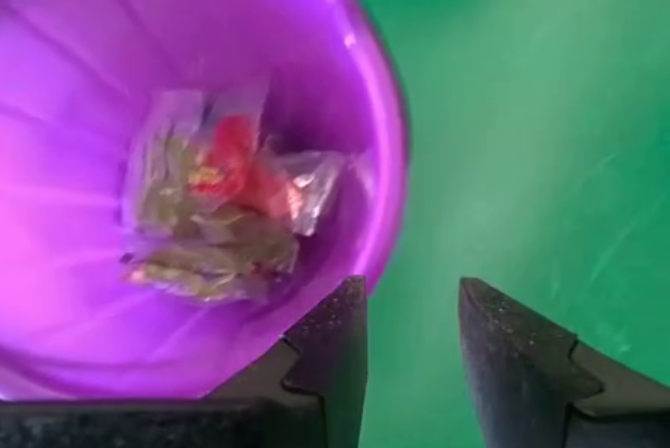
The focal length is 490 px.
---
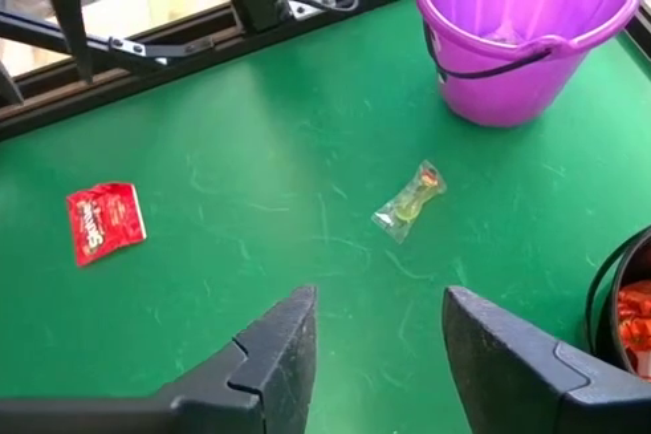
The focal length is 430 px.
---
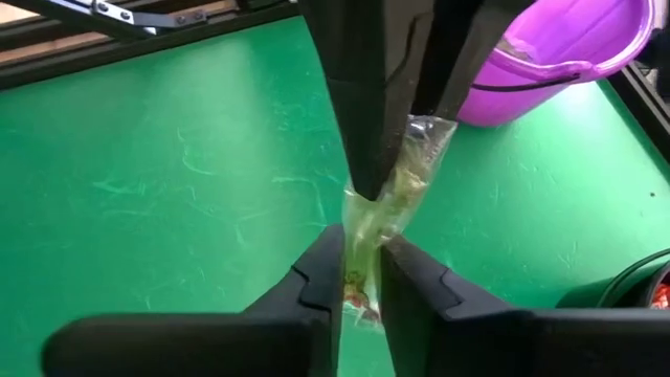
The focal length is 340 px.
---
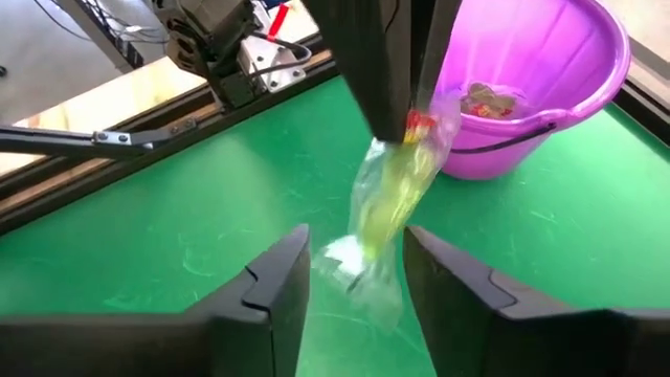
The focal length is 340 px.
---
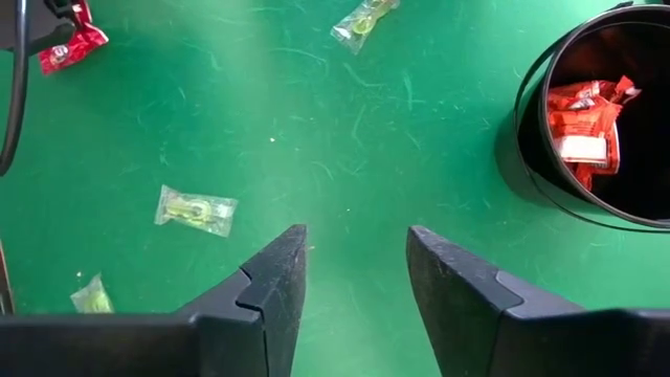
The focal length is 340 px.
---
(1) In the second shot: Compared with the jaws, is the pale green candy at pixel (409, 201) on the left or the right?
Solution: Right, judging by the image.
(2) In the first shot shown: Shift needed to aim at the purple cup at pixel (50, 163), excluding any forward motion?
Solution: 150 mm left and 4 mm up to line up with the purple cup at pixel (50, 163).
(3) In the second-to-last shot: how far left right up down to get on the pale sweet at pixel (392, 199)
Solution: 9 mm right and 12 mm up to line up with the pale sweet at pixel (392, 199).
